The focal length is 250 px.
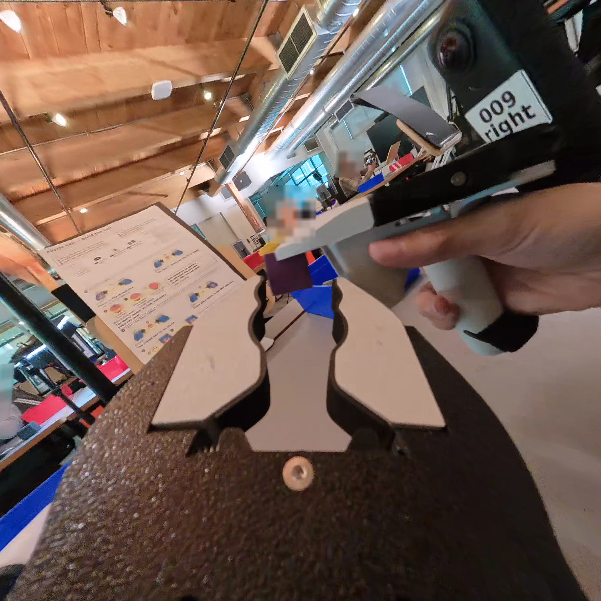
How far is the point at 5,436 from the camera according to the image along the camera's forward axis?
162.5 centimetres

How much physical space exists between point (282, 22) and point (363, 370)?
5699 millimetres

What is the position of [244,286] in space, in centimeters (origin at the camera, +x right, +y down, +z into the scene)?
(-2.5, -0.6, 11.4)

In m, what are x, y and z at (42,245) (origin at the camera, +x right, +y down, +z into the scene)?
(-4.061, -0.866, 3.973)

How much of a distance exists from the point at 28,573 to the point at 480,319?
0.191 m

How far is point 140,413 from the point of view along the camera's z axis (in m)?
0.064

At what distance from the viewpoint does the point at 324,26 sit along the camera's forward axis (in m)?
3.032

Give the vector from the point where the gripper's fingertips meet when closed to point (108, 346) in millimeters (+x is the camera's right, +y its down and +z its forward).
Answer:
(-375, 100, 351)

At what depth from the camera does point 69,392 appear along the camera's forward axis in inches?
68.73

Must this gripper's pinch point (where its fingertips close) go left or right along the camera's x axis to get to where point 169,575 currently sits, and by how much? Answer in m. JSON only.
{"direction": "left", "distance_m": 0.019}

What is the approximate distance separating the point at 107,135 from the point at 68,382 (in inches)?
150.91

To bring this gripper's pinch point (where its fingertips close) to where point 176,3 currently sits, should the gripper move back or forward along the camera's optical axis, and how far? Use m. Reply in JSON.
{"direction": "forward", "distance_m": 2.562}

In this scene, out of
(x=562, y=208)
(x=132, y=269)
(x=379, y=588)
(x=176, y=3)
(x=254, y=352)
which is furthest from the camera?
(x=176, y=3)

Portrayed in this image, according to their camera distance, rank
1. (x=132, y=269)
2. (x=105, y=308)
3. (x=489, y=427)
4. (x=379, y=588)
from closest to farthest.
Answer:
1. (x=379, y=588)
2. (x=489, y=427)
3. (x=105, y=308)
4. (x=132, y=269)

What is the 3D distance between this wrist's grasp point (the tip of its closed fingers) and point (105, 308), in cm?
55.3

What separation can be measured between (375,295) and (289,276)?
0.050 m

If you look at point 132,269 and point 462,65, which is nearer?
point 462,65

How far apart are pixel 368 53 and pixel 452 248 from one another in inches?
273.03

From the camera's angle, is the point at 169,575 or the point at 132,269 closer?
the point at 169,575

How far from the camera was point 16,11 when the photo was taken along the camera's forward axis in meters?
2.042

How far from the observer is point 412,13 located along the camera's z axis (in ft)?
14.446

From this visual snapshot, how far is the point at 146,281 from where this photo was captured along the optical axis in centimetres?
57.2

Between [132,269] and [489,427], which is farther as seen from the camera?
[132,269]

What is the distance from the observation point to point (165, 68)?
3058 millimetres

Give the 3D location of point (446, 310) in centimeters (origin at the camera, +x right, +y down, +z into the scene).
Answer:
(8.7, 0.6, 14.9)

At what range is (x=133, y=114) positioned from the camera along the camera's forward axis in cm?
378.9

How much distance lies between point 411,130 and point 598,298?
119.6 cm
